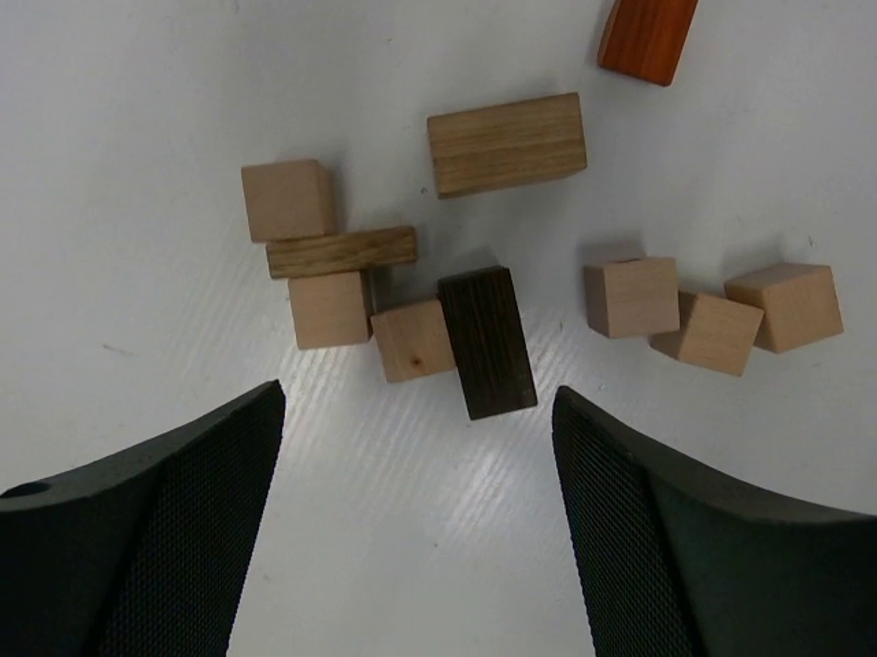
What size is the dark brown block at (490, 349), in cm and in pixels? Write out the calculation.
Real size ≈ 6.0 cm
Opposite edges: (471, 273), (506, 412)
Size in the image = sqrt((506 - 471)^2 + (412 - 273)^2) = 143 px
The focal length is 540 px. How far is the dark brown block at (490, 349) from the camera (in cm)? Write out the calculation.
Distance = focal length * real size / size in the image = 540 * 6.0 / 143 = 22.7 cm
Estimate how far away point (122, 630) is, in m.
0.077
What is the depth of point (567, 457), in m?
0.133
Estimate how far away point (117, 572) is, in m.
0.075
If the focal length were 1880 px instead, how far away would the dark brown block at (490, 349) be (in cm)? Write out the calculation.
Distance = focal length * real size / size in the image = 1880 * 6.0 / 143 = 78.9 cm
